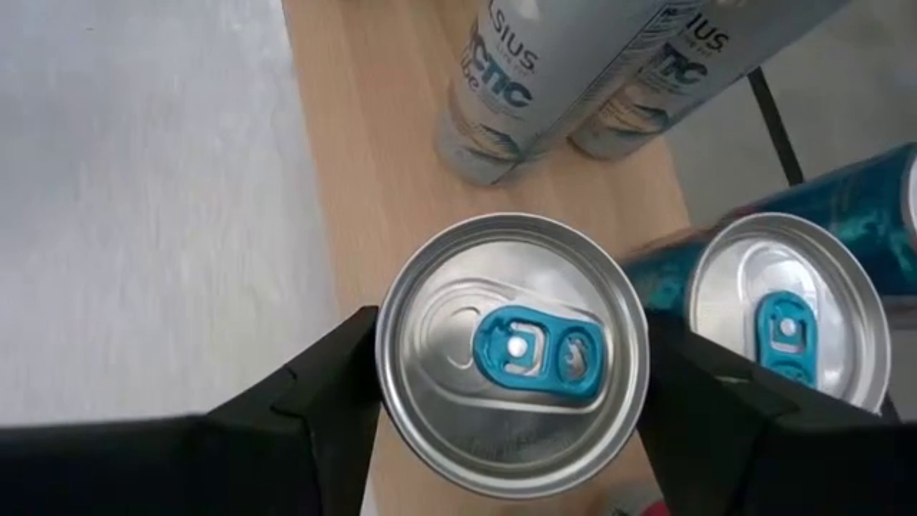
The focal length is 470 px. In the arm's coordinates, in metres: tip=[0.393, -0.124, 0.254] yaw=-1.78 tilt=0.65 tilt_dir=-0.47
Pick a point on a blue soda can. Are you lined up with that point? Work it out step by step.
Blue soda can: pixel (509, 351)
Spot straight below the gripper: (499, 335)
Error right in the image ~ -0.004 m
Error up in the image ~ -0.005 m
Image right, in the arm's axes = (cos(yaw), sin(yaw)) = (cos(-1.78), sin(-1.78)) = (-0.208, -0.978)
Image up, in the arm's axes = (-sin(yaw), cos(yaw)) = (0.978, -0.208)
Move = error right * image right + error up * image up = -0.004 * (-0.208, -0.978) + (-0.005) * (0.978, -0.208) = (-0.004, 0.005) m
Goal = tip + move = (0.393, -0.124) + (-0.004, 0.005) = (0.389, -0.119) m
Distance to move = sqrt((-0.004)**2 + 0.005**2) = 0.006 m
Lined up (within 0.02 m)? 0.006 < 0.02, so yes
